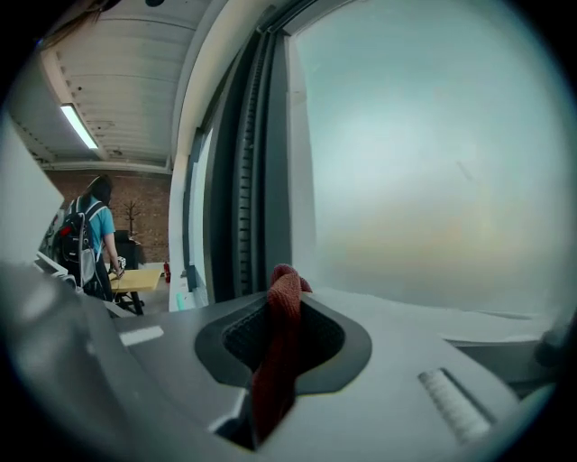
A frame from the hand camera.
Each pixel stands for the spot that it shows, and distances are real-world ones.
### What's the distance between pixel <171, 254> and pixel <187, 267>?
111.7 cm

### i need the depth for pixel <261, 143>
19.3 cm

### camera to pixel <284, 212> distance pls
21.3 cm

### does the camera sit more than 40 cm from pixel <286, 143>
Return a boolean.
false

